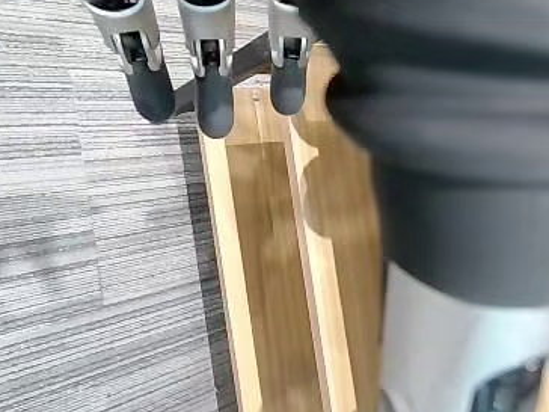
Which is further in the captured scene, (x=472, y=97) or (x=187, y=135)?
(x=187, y=135)

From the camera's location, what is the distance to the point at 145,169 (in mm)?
592

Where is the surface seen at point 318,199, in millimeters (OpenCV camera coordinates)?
(40, -6, 410)

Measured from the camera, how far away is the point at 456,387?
0.199ft

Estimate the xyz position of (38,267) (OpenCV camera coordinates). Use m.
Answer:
(-0.271, 0.070, 0.511)

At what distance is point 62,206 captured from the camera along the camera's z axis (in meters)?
0.528

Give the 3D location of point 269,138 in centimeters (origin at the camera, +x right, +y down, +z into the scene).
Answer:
(-0.7, -8.9, 58.5)

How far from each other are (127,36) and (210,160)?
1.387 feet

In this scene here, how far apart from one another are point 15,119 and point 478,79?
1.856 feet

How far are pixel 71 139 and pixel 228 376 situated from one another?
0.389m

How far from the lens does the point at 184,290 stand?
620 millimetres

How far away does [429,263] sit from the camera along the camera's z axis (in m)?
0.054

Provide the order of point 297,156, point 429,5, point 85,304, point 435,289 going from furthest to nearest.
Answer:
1. point 85,304
2. point 297,156
3. point 435,289
4. point 429,5

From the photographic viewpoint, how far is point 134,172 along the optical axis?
1.913 ft

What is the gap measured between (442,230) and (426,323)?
0.016 meters

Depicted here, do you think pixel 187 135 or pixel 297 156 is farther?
pixel 187 135

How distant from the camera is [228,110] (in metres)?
0.166

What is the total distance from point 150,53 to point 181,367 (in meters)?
0.551

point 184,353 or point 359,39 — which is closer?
point 359,39

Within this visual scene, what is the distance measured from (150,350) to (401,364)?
572 mm

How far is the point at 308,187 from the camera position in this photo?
0.410 metres

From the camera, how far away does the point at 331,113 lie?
0.203 ft

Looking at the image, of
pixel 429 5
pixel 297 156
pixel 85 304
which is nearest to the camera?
pixel 429 5
